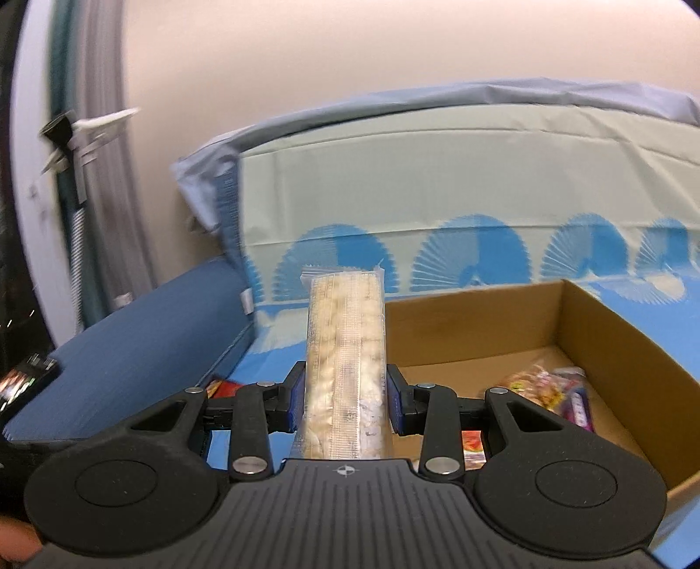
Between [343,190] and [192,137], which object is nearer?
[343,190]

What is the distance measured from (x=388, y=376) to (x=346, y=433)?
0.027m

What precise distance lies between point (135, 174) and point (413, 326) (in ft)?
3.475

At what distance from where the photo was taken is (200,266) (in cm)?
69.7

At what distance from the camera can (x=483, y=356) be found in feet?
1.411

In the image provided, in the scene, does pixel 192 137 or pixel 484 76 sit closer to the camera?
pixel 484 76

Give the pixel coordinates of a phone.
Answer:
(22, 381)

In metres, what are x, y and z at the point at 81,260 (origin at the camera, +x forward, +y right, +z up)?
(0.627, -0.679, 0.084)

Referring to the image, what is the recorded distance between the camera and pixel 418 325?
424 millimetres

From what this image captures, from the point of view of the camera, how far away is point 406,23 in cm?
65.8

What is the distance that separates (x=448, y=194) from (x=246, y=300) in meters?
0.486

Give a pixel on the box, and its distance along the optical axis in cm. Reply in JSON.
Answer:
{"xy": [613, 333], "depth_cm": 26.7}

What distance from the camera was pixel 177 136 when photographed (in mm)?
853

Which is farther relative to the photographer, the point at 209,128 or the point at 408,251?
the point at 209,128

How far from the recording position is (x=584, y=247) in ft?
1.981

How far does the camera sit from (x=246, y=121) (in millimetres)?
812

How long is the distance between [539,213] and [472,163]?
0.187 metres

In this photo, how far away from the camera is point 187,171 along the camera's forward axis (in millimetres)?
777

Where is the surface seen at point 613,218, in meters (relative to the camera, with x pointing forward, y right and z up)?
(0.575, 0.642, 0.180)
